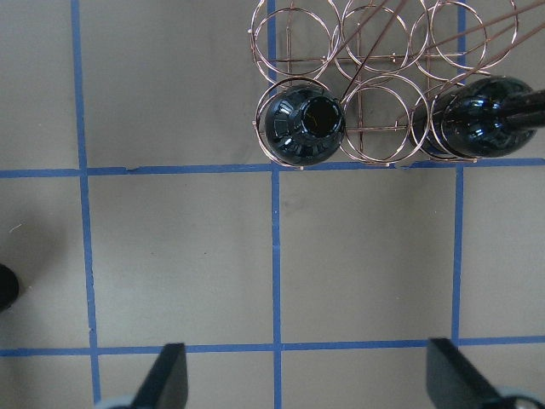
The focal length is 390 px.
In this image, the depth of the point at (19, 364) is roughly 20.8 in.
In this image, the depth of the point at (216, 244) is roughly 20.3 in.
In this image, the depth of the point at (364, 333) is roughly 20.8 in.
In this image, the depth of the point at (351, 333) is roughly 20.8 in.
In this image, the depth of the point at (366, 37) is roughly 19.3 in.
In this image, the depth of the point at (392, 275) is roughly 20.5 in.
